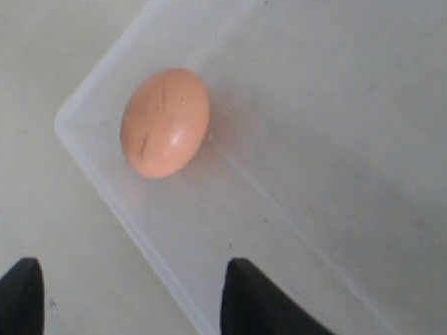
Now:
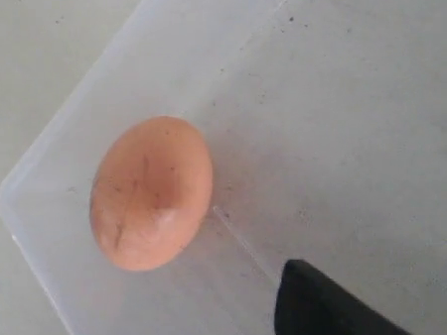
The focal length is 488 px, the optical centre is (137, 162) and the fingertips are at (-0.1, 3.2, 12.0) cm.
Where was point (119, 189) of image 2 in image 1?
[145, 114]
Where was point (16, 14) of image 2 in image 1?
[51, 1]
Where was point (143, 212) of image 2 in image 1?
[161, 130]
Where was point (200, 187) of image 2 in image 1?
[201, 115]
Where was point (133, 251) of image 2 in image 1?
[152, 160]
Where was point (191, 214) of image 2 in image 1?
[194, 133]
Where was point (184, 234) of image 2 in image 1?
[189, 148]
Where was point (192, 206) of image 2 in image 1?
[195, 127]
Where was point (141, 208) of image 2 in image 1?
[160, 127]
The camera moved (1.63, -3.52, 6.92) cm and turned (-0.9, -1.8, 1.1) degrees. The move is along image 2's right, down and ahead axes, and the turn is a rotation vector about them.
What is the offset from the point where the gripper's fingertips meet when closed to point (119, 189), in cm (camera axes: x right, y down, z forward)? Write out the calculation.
Match in image 1: (145, 114)
Lens distortion: small
With the camera's turn undone = (145, 114) rotated by (0.9, 1.8, -1.1) degrees = (159, 106)
Disparity in y = 106 - 189 = -83 px
Pixels from centre = 106 - 162 = -56 px
Depth = (focal length × move down - pixels from centre × move ahead) / disparity = (488 × (-3.52) - (-56) × 6.92) / (-83) = (-1717.76 - (-387.52)) / (-83) = -1330.24 / (-83) = 16.0 cm
Right of the camera = (x - centre x) × depth / focal length = (119 - 137) × 16.0 / 488 = -0.6 cm
Down from the camera = (y - centre y) × depth / focal length = (189 - 162) × 16.0 / 488 = 0.9 cm
Offset = (right, down, depth) - fingertips = (-0.6, 0.9, 16.0) - (-0.1, 3.2, 12.0) = (-0.5, -2.3, 4.0) cm
Between the fingers? no
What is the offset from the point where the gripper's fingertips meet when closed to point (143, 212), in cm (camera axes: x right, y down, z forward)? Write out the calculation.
Match in image 1: (161, 130)
Lens distortion: small
With the camera's turn undone = (161, 130) rotated by (0.9, 1.8, -1.1) degrees = (176, 122)
Disparity in y = 122 - 212 = -90 px
Pixels from centre = 122 - 162 = -40 px
Depth = (focal length × move down - pixels from centre × move ahead) / disparity = (488 × (-3.52) - (-40) × 6.92) / (-90) = (-1717.76 - (-276.8)) / (-90) = -1440.96 / (-90) = 16.0 cm
Right of the camera = (x - centre x) × depth / focal length = (143 - 137) × 16.0 / 488 = 0.2 cm
Down from the camera = (y - centre y) × depth / focal length = (212 - 162) × 16.0 / 488 = 1.6 cm
Offset = (right, down, depth) - fingertips = (0.2, 1.6, 16.0) - (-0.1, 3.2, 12.0) = (0.3, -1.6, 4.0) cm
Between the fingers? no
